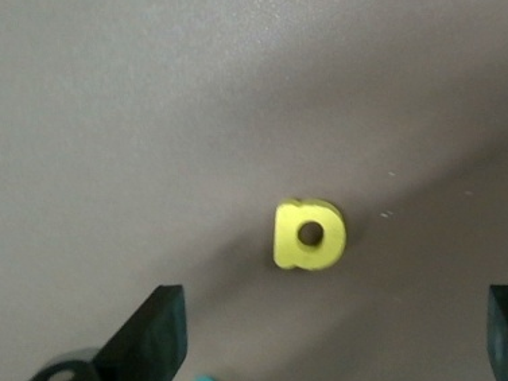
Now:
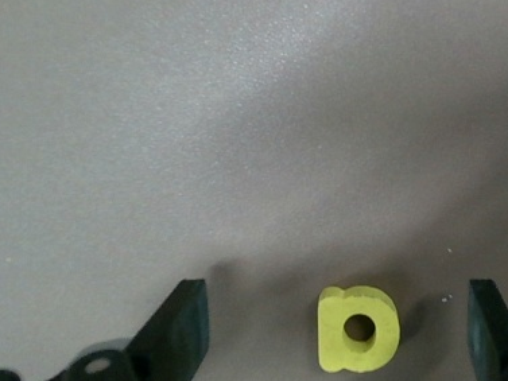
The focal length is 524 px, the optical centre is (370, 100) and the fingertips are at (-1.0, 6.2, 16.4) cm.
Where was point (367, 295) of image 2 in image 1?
[318, 205]
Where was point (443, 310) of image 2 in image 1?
[384, 223]
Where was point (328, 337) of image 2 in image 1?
[283, 238]
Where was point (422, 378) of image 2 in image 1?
[362, 279]
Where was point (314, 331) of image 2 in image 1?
[272, 235]
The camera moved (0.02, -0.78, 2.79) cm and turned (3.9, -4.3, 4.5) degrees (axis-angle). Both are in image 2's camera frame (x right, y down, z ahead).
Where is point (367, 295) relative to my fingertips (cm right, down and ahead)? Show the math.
Same point in image 1: (318, 205)
Lens distortion: small
Corrected for the turn = (318, 205) rotated by (-3.9, 4.3, -4.5) degrees = (367, 244)
Disparity in y = 244 - 295 = -51 px
Pixels from centre = 244 - 100 = 144 px
Depth = (focal length * move down - pixels from centre * move ahead) / disparity = (524 * (-0.78) - 144 * 2.79) / (-51) = (-408.72 - 401.76) / (-51) = -810.48 / (-51) = 15.9 cm
Right of the camera = (x - centre x) * depth / focal length = (367 - 370) * 15.9 / 524 = -0.1 cm
Down from the camera = (y - centre y) * depth / focal length = (295 - 100) * 15.9 / 524 = 5.9 cm
From the fingertips = (right, down, depth) - fingertips = (-0.1, 5.9, 15.9) - (-1.0, 6.2, 16.4) = (0.9, -0.3, -0.5) cm
Between the fingers? yes
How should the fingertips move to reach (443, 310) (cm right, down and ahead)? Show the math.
Same point in image 1: (384, 223)
Lens distortion: small
Corrected for the turn = (384, 223) rotated by (-3.9, 4.3, -4.5) degrees = (435, 259)
Disparity in y = 259 - 310 = -51 px
Pixels from centre = 259 - 100 = 159 px
Depth = (focal length * move down - pixels from centre * move ahead) / disparity = (524 * (-0.78) - 159 * 2.79) / (-51) = (-408.72 - 443.61) / (-51) = -852.33 / (-51) = 16.7 cm
Right of the camera = (x - centre x) * depth / focal length = (443 - 370) * 16.7 / 524 = 2.3 cm
Down from the camera = (y - centre y) * depth / focal length = (310 - 100) * 16.7 / 524 = 6.7 cm
From the fingertips = (right, down, depth) - fingertips = (2.3, 6.7, 16.7) - (-1.0, 6.2, 16.4) = (3.3, 0.5, 0.3) cm
Between the fingers? maybe
